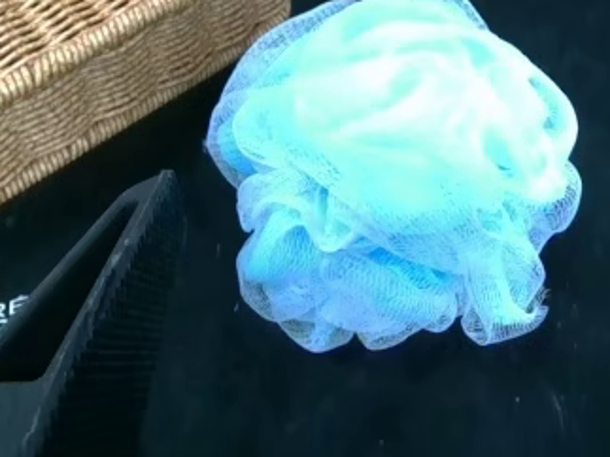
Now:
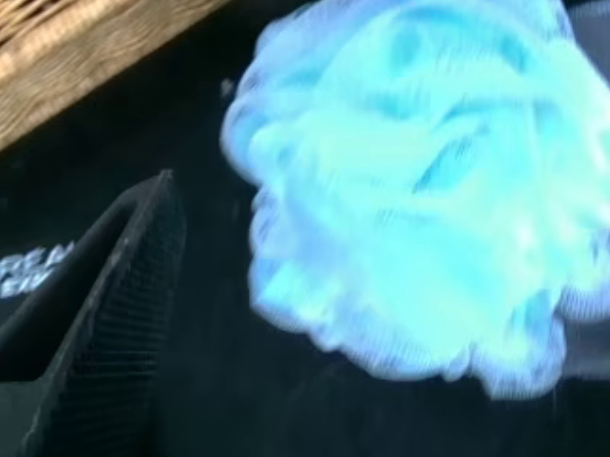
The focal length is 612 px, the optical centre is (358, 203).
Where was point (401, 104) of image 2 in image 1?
[359, 60]
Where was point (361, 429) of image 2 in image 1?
out of view
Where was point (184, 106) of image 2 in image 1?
[168, 163]
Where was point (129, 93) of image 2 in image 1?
[118, 156]
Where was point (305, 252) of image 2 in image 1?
[289, 205]
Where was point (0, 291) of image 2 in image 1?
out of view
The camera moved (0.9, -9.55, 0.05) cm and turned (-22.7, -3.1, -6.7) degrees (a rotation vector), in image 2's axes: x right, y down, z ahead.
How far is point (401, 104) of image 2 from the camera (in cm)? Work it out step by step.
Same point in image 1: (359, 60)
Lens distortion: small
Corrected for the turn = (359, 60) rotated by (22.7, 3.1, 6.7) degrees = (432, -236)
Parallax in y = -236 - 104 = -340 px
Pixels from centre = -236 - 203 = -439 px
Depth = (focal length * move down - pixels from centre * move ahead) / parallax = (612 * (-9.55) - (-439) * 0.05) / (-340) = (-5844.6 - (-21.95)) / (-340) = -5822.65 / (-340) = 17.1 cm
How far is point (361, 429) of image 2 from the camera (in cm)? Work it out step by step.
Same point in image 1: out of view, so can't triangulate
Depth ≈ 26.6 cm
